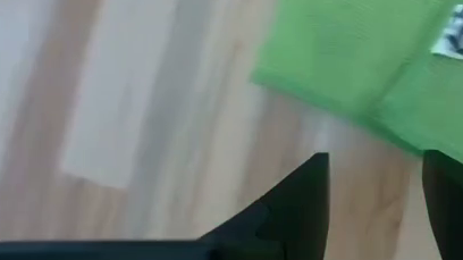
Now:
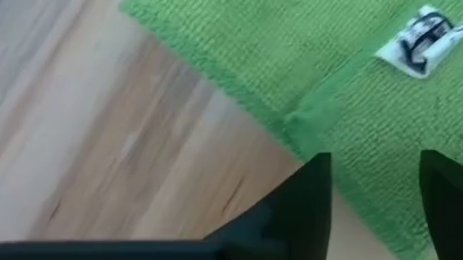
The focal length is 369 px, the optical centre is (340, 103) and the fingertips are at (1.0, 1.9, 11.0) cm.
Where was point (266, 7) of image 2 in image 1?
[341, 48]
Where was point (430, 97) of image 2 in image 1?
out of view
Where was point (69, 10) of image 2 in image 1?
[213, 97]
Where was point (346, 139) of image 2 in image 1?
[427, 119]
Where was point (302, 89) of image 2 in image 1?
[381, 94]
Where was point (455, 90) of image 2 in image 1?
out of view
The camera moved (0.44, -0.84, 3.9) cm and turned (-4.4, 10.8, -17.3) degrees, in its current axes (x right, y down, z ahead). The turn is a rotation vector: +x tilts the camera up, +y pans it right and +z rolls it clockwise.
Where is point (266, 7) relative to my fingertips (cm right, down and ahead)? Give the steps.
In image 1: (341, 48)
Lens distortion: small, but the point shifts too little to triangulate reliably
Depth by eye: about 11.8 cm
Right of the camera = (x - centre x) * depth / focal length = (266 - 340) * 11.8 / 369 = -2.4 cm
Down from the camera = (y - centre y) * depth / focal length = (7 - 103) * 11.8 / 369 = -3.1 cm
Offset = (right, down, depth) - fingertips = (-2.4, -3.1, 11.8) - (1.0, 1.9, 11.0) = (-3.4, -5.0, 0.8) cm
Between the fingers? no
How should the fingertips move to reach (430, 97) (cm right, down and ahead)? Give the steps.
In image 1: out of view, so can't triangulate
Depth by eye: about 11.7 cm
Right of the camera = (x - centre x) * depth / focal length = (430 - 340) * 11.7 / 369 = 2.9 cm
Down from the camera = (y - centre y) * depth / focal length = (97 - 103) * 11.7 / 369 = -0.2 cm
Offset = (right, down, depth) - fingertips = (2.9, -0.2, 11.7) - (1.0, 1.9, 11.0) = (1.9, -2.1, 0.7) cm
Between the fingers? maybe
